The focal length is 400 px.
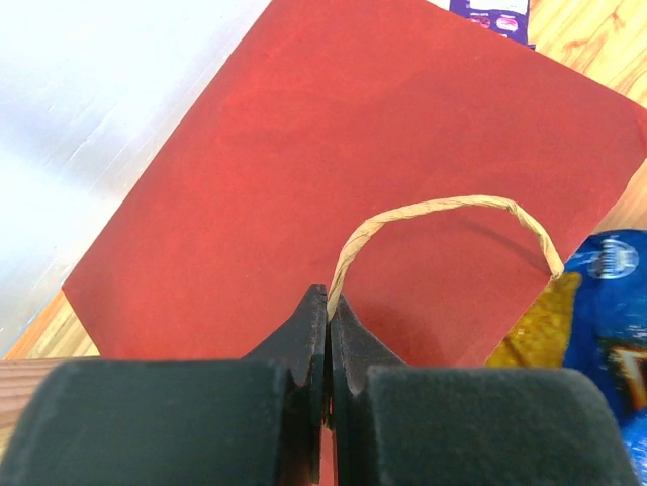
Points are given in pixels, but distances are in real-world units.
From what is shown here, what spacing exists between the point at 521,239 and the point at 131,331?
0.226 meters

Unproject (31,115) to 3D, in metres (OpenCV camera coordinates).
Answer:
(-0.233, -0.102, 0.305)

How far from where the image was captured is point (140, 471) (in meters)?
0.029

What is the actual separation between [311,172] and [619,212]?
0.252 meters

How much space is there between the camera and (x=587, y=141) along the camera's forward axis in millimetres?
191

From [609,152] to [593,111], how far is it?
24 millimetres

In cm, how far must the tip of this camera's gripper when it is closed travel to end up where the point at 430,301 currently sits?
5.6

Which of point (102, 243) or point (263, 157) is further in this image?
point (102, 243)

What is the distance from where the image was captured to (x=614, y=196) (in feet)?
0.579

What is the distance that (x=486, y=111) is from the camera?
0.213 meters

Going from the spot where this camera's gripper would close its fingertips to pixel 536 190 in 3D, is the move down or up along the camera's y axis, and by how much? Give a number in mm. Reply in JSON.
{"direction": "up", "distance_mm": 45}

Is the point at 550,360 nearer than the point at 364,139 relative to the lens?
No

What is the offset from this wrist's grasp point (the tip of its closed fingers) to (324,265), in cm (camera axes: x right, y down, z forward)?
(-0.2, -0.8, 6.1)

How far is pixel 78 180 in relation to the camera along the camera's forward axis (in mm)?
368

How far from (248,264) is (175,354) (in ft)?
0.220

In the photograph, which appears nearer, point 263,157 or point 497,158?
point 497,158

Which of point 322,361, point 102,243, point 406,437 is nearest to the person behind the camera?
point 406,437

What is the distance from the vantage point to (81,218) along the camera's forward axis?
0.396m

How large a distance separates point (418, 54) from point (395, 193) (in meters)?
0.094

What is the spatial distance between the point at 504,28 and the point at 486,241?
258 mm

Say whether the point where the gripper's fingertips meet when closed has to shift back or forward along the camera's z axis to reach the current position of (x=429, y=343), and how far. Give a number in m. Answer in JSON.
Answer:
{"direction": "forward", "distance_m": 0.023}

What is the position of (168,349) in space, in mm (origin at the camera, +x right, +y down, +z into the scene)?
(-94, 60, 230)

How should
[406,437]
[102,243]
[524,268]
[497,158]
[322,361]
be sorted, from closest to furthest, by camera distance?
[406,437] → [322,361] → [524,268] → [497,158] → [102,243]

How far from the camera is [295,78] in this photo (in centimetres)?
25.4

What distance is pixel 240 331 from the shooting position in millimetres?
216

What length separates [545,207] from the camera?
18.3cm

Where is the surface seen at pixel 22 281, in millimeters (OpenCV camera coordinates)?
(-308, 35, 390)
